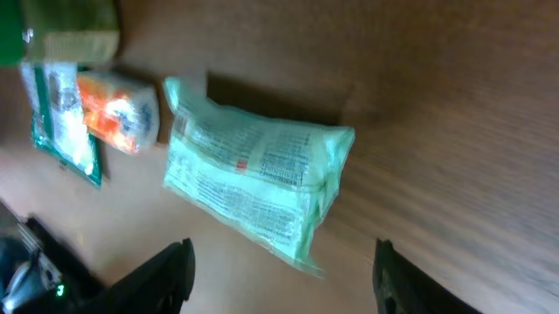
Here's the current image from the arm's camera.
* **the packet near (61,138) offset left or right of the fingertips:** left 9 in
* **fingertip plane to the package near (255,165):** 2 in
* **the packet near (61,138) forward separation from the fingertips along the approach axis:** 8 in
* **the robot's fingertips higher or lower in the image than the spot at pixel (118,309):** higher
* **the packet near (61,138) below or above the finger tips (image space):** above
